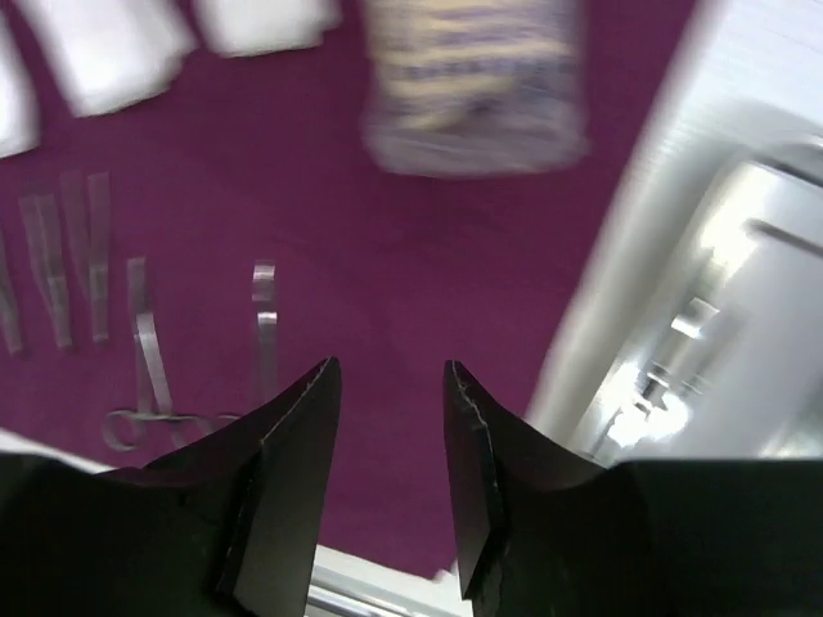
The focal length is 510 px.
the scissors at (152, 384) side relative to gripper (left/right):
left
gap fingertips the tweezers at (41, 219) (centimetres):
25
the scissors at (152, 384) forward distance from tips along the approach axis (centimetres):
8
remaining stroke from the fingertips to the cloth at (238, 26) (centimetres):
17
